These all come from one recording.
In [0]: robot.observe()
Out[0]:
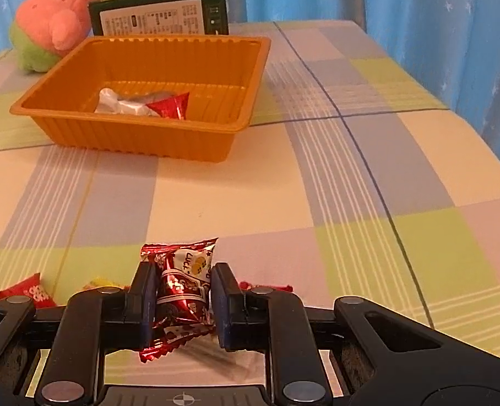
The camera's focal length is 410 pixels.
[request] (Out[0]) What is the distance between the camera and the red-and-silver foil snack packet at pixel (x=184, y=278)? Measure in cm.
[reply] 13.5
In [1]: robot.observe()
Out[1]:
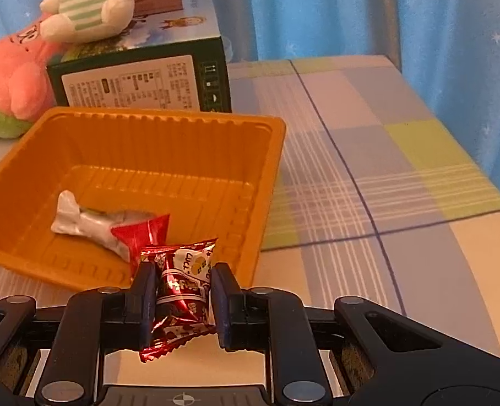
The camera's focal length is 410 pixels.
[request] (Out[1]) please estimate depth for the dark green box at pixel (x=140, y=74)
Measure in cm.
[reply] 42.7
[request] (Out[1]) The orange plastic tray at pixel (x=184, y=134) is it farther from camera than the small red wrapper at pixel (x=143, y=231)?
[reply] Yep
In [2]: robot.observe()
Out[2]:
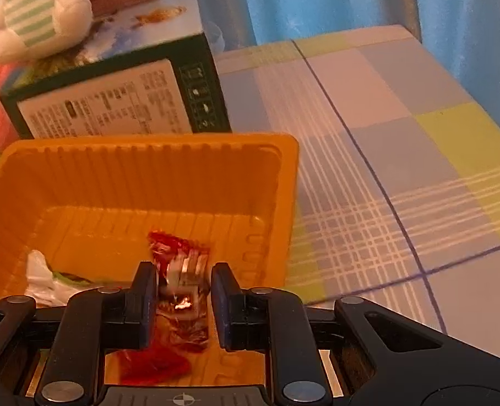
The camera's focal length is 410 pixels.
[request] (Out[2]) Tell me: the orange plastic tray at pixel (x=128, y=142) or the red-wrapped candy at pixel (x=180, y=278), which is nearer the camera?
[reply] red-wrapped candy
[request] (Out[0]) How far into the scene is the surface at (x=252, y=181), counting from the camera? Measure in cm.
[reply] 40.7
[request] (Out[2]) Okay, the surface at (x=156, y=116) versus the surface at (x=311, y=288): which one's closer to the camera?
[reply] surface at (x=311, y=288)
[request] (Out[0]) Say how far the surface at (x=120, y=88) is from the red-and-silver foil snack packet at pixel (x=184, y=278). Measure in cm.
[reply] 48.9
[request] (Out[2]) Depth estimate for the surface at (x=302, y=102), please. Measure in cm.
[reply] 44.6
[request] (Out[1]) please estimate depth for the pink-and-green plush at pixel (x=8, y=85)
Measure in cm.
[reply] 46.2
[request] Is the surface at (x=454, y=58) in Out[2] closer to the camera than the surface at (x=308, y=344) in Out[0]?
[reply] Nope
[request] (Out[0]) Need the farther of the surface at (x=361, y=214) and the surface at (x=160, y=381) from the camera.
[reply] surface at (x=361, y=214)
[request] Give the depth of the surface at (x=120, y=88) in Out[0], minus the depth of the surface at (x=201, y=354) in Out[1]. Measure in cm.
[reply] 26.4
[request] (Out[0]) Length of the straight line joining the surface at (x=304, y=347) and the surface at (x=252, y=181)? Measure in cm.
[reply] 33.7
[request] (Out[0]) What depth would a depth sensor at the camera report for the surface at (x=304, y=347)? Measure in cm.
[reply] 7.4
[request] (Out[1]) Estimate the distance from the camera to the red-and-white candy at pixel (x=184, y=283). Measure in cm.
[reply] 13.3
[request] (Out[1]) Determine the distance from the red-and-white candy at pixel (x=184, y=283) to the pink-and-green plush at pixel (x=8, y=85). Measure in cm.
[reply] 47.8
